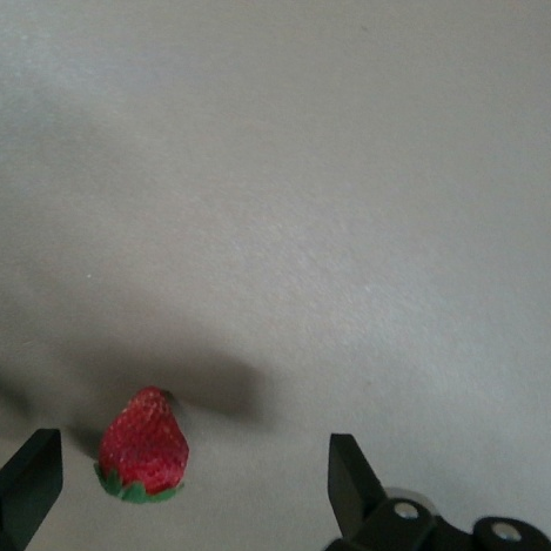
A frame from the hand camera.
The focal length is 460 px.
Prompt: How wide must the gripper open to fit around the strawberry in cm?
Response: 3 centimeters

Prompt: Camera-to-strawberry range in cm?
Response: 15 centimeters

